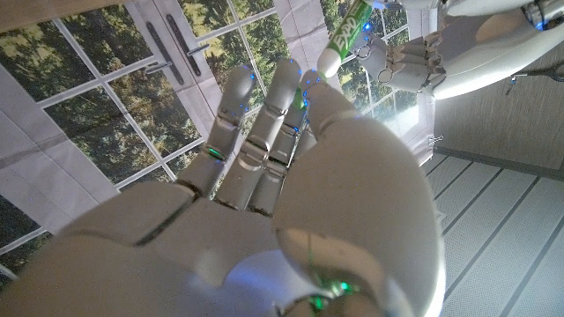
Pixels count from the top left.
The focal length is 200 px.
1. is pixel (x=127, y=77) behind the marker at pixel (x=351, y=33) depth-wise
Yep.
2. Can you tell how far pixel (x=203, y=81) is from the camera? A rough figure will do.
50 centimeters.
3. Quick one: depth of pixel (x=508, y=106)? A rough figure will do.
146 centimeters.
